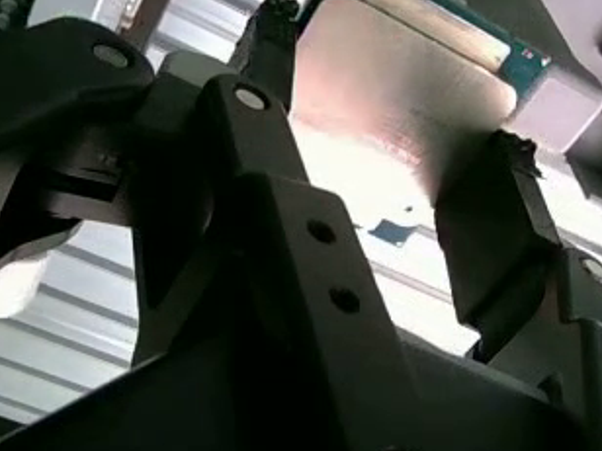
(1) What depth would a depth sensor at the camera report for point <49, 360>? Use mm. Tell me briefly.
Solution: Seen from the camera, point <49, 360> lies at a depth of 552 millimeters.
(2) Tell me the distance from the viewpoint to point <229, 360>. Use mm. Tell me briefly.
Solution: Relative to the camera, point <229, 360> sits at a depth of 77 millimeters.
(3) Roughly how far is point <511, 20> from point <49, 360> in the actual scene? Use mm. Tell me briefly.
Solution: The vector from point <511, 20> to point <49, 360> has a length of 398 millimeters.
